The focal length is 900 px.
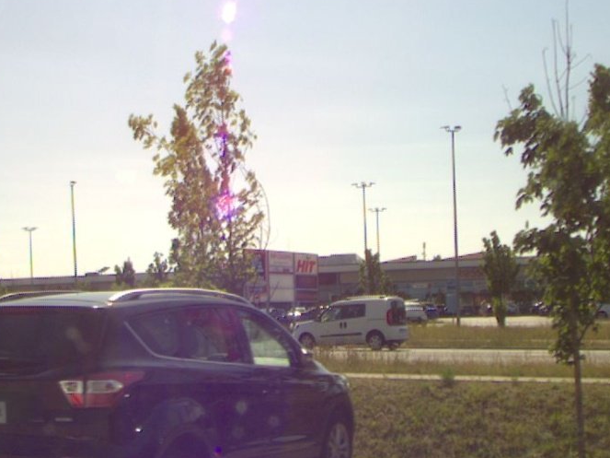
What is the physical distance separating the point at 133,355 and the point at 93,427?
55 cm

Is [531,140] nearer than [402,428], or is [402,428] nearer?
[531,140]

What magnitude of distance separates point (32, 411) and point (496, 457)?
35.7 ft

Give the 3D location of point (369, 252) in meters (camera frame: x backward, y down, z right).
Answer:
(-75.26, 1.90, 5.17)

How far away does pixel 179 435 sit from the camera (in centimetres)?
551

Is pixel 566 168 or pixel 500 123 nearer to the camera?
pixel 566 168

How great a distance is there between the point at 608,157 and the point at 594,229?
64.5 inches

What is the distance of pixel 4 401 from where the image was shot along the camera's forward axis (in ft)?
17.3

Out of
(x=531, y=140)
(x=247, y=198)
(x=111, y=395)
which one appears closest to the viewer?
(x=111, y=395)

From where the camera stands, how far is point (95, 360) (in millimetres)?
5241

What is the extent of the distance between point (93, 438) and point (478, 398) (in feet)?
39.3

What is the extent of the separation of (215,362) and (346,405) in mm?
2404

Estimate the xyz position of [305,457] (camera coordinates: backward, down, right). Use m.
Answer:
(-7.42, 1.83, 0.00)

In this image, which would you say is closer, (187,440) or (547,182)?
(187,440)

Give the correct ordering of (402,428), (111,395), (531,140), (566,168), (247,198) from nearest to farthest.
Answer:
1. (111,395)
2. (566,168)
3. (531,140)
4. (247,198)
5. (402,428)

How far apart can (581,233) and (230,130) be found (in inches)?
226

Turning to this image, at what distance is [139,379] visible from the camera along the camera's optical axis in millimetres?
5378

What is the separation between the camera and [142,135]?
14614mm

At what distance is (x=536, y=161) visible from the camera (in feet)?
42.8

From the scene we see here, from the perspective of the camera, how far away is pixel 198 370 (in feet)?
19.3

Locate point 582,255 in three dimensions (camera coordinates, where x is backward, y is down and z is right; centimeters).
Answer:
(-1238, 36, 363)

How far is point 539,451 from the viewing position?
47.5ft

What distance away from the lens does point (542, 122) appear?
12265 mm
